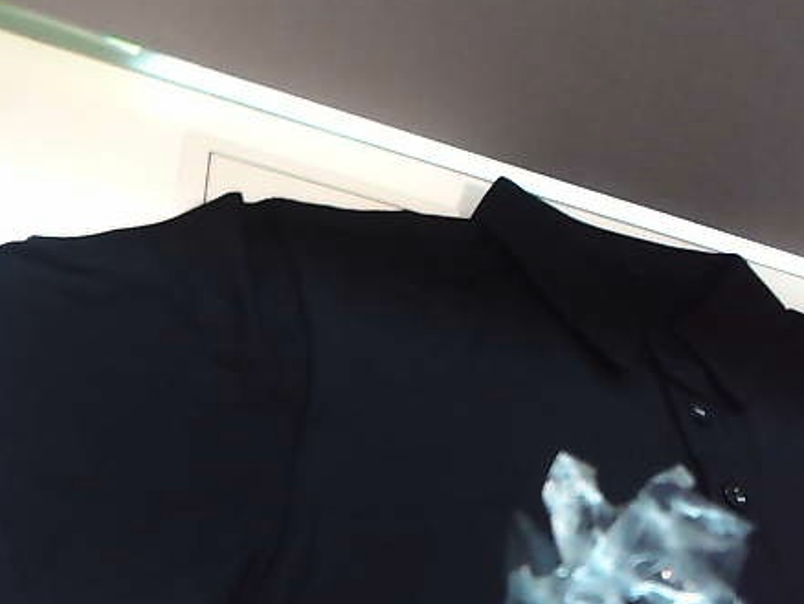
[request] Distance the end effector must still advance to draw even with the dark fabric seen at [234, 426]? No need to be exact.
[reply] roughly 7 in
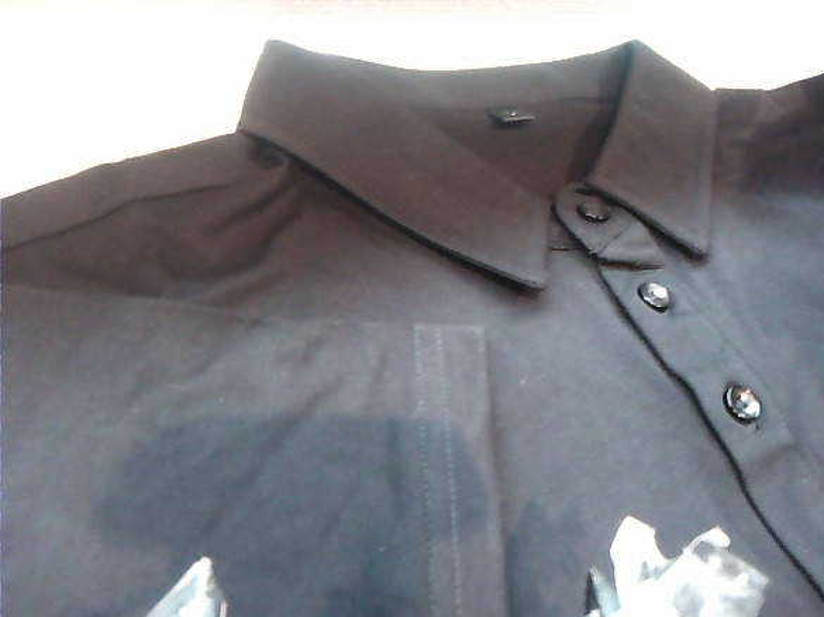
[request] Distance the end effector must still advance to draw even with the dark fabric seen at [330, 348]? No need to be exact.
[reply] roughly 3 in
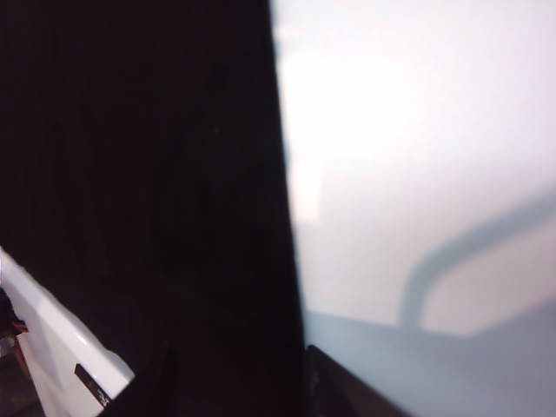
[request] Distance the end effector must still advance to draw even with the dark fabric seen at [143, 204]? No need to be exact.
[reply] roughly 2 in
